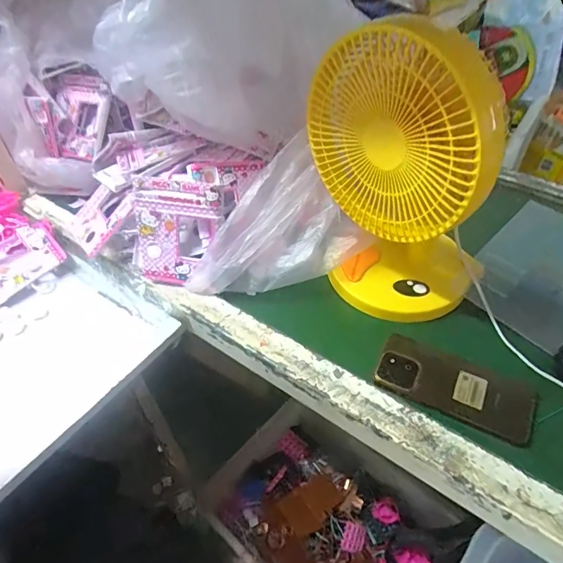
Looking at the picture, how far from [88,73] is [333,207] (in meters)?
0.494

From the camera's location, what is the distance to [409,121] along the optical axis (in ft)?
1.317

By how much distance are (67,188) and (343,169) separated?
1.694ft

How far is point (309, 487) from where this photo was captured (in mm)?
881

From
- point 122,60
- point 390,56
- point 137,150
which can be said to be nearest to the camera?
point 390,56

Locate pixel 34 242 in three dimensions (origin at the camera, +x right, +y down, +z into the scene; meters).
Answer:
(-0.385, -0.060, 0.648)

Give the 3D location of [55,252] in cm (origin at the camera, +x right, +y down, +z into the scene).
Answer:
(-34.0, -4.4, 62.7)

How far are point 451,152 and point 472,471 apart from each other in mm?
303

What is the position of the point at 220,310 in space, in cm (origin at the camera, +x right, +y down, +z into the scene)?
(-8.2, 3.9, 56.0)

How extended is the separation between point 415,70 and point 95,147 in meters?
0.553

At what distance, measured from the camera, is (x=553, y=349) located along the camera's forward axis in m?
0.508

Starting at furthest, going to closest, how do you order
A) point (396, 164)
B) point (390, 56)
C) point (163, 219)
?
point (163, 219), point (396, 164), point (390, 56)

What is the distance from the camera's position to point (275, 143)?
649 millimetres

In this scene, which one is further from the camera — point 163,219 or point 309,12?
point 309,12

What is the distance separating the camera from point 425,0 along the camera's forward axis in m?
1.455

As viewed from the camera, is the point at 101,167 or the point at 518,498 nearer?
the point at 518,498

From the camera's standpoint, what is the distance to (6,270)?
1.999 feet

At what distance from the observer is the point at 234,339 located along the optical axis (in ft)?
1.738

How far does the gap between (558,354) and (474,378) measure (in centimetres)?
11.1

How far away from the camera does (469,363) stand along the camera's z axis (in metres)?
0.506

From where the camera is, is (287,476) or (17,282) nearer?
(17,282)

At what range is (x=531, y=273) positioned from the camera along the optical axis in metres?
0.596

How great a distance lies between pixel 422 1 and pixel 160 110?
4.064ft
